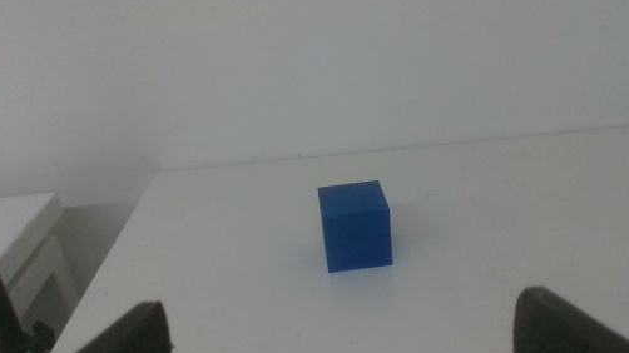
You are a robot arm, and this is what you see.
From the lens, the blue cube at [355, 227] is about 42 centimeters away.
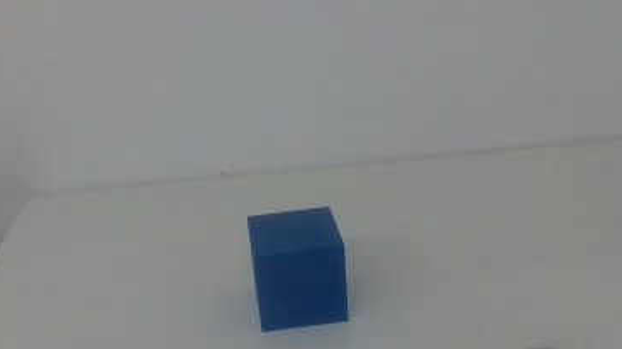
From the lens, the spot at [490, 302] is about 45 centimeters away.
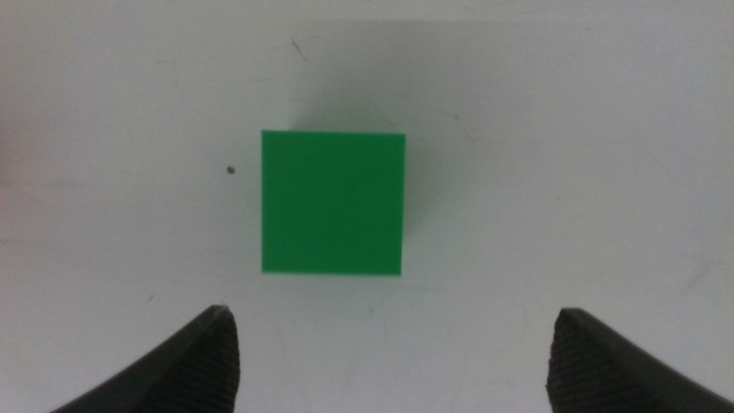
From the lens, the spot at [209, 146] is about 23 centimeters away.
